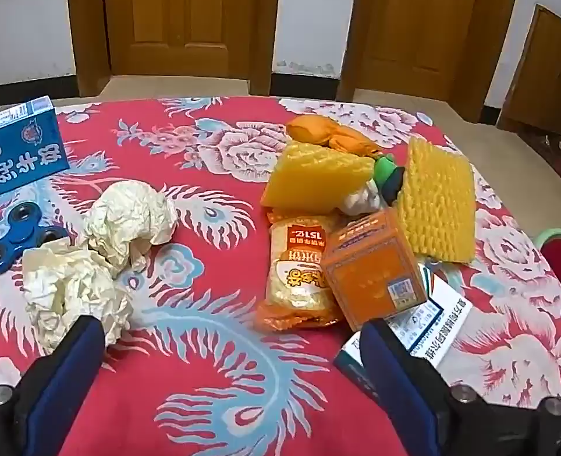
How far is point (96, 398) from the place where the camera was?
15.3 centimetres

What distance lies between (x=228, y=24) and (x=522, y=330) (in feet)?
6.059

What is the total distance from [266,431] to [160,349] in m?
0.073

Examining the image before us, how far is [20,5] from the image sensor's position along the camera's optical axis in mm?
1130

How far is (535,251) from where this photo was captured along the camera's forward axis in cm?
28.5

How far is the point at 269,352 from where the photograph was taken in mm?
191

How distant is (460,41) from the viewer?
1.822 metres

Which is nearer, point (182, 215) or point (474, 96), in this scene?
point (182, 215)

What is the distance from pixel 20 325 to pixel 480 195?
420mm

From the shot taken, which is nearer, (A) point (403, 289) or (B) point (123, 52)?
(A) point (403, 289)

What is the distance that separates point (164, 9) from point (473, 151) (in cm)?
176.5

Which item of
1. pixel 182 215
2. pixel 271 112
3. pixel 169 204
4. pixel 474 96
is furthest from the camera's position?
pixel 474 96

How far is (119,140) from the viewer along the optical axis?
0.324 m

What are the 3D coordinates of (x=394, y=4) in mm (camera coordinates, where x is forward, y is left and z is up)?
(1628, -668, 1213)

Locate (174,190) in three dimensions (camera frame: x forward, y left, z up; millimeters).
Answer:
(279, 85, 30)

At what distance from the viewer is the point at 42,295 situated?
0.455ft

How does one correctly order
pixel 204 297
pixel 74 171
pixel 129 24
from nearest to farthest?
pixel 204 297, pixel 74 171, pixel 129 24

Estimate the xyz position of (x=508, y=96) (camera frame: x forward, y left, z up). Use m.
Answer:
(1.840, -1.491, 0.814)

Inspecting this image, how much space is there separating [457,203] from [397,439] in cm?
16.4

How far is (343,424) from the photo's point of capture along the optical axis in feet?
0.541

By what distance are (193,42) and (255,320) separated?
1.859 m

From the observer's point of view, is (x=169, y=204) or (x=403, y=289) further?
(x=169, y=204)

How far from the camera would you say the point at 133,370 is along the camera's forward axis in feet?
0.557
